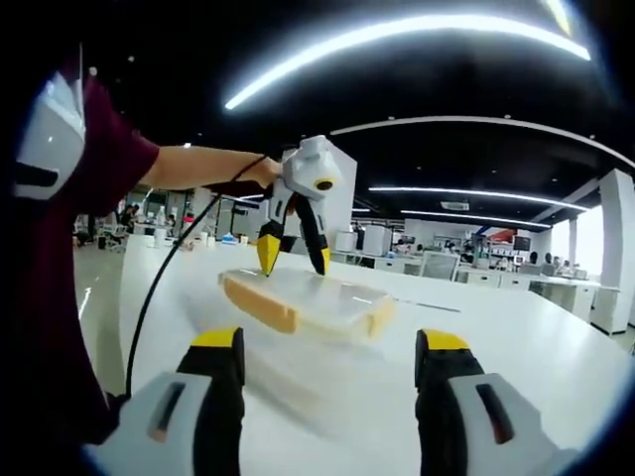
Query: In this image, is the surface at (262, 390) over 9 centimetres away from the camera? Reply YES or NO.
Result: YES.
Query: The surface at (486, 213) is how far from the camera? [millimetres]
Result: 4938 millimetres.
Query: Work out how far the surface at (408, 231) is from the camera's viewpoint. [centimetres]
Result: 530 centimetres.
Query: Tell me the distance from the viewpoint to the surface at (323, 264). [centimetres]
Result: 33 centimetres.
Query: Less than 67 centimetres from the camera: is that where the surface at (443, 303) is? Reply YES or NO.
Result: YES.
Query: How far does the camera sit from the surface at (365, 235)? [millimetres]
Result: 2900 millimetres.
